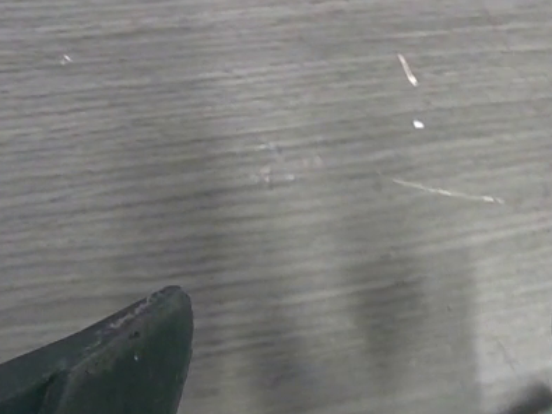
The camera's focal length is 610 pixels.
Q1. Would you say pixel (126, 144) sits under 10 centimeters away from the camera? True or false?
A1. false

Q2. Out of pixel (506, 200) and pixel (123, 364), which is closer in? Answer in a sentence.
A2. Pixel (123, 364) is nearer the lens.

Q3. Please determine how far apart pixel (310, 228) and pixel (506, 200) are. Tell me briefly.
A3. Best guess: 6.4 centimeters.

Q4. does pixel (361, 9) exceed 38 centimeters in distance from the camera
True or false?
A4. false

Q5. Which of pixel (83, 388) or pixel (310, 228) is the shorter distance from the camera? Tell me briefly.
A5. pixel (83, 388)

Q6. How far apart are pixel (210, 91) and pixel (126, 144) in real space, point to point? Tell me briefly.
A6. roughly 2.9 centimeters

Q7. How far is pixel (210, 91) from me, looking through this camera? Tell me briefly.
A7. Somewhere near 18.7 centimeters.

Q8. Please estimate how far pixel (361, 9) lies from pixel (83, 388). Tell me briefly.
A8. Straight line: 14.1 centimeters.

